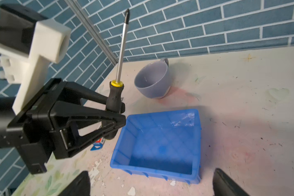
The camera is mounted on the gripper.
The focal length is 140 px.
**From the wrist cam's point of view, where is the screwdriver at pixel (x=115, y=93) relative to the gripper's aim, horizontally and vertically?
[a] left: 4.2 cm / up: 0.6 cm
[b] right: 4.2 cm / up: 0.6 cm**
[a]

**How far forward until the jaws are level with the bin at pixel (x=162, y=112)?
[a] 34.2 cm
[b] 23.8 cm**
[b]

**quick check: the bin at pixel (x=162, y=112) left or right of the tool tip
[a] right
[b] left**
[a]

